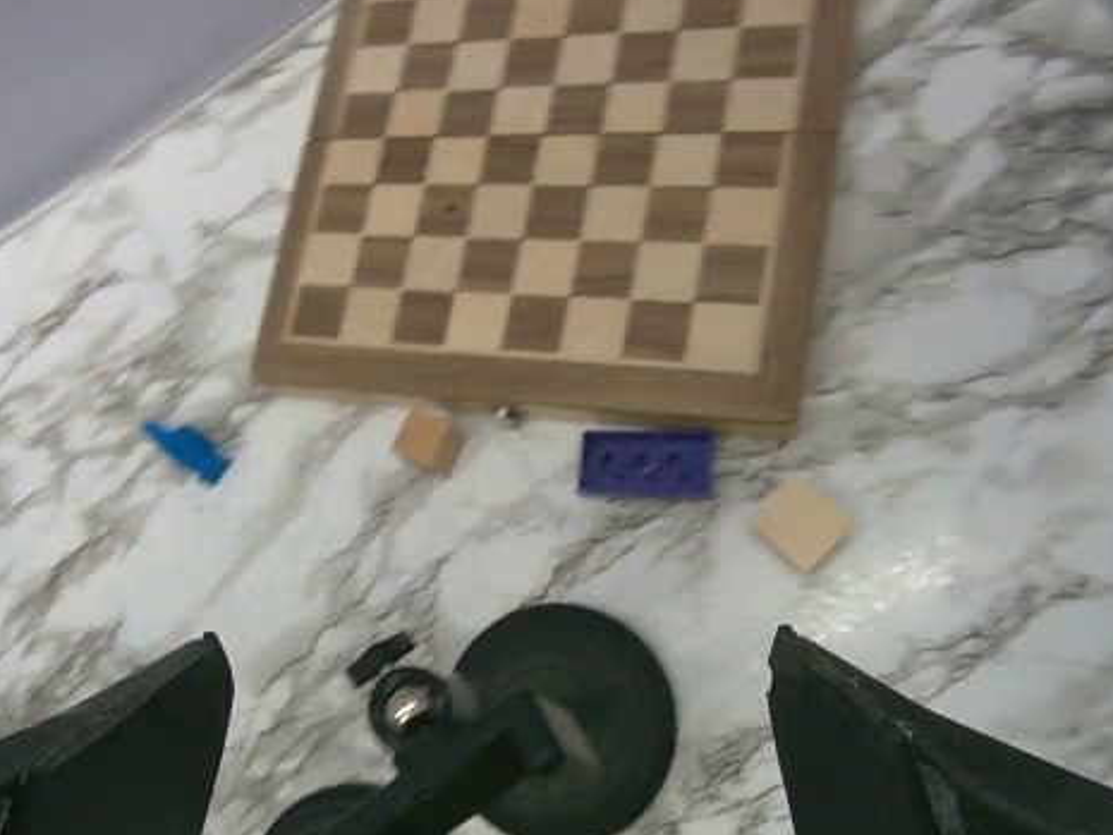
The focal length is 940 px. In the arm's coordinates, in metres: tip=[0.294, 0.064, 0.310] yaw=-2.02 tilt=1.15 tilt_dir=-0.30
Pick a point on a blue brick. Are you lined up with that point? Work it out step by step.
Blue brick: pixel (645, 460)
Going straight down, the gripper lands at: (732, 740)
Offset right in the image ≈ -0.031 m
Offset up in the image ≈ 0.131 m
Image right, in the arm's axes = (cos(yaw), sin(yaw)) = (cos(-2.02), sin(-2.02)) = (-0.434, -0.901)
Image up, in the arm's axes = (-sin(yaw), cos(yaw)) = (0.901, -0.434)
Move = offset right · image right + offset up · image up = -0.031 · (-0.434, -0.901) + 0.131 · (0.901, -0.434) = (0.131, -0.029) m
New position = tip + move = (0.294, 0.064) + (0.131, -0.029) = (0.425, 0.035) m
Distance to move = √(0.131² + (-0.029)²) = 0.134 m
Lined up (within 0.02 m)? 0.134 ≥ 0.02, so no
